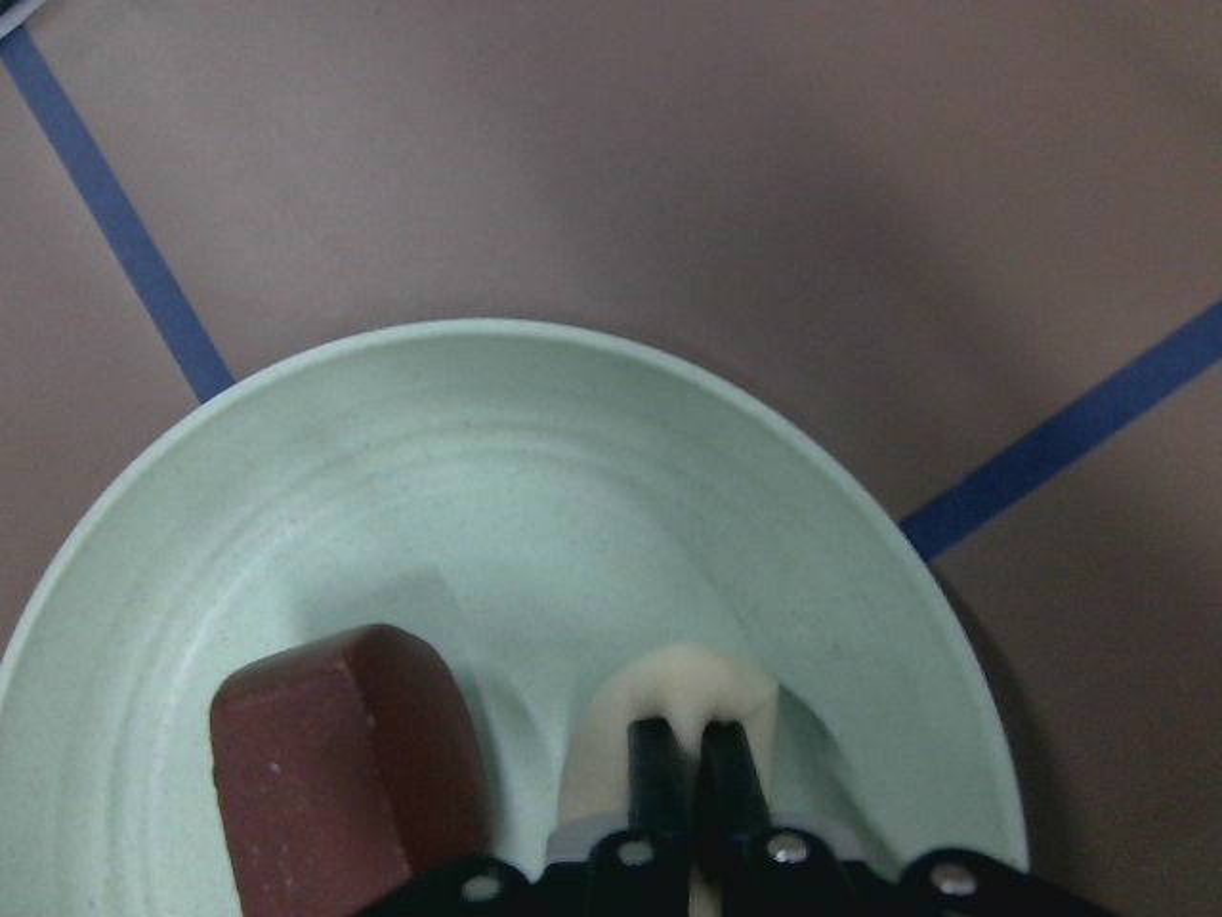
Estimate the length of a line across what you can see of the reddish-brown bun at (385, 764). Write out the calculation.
Real size ≈ 4.5 cm
Endpoints: (218, 803), (476, 743)
Size in the image = √((476 − 218)² + (803 − 743)²) = 265 px
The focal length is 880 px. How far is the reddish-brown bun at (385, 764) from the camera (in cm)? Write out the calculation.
Distance = focal length × real size ÷ size in the image = 880 × 4.5 ÷ 265 = 14.9 cm
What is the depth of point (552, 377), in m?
0.18
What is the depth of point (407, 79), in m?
0.21
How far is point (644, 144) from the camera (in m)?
0.20
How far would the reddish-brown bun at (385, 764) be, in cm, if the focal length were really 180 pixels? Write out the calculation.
Distance = focal length × real size ÷ size in the image = 180 × 4.5 ÷ 265 = 3.1 cm
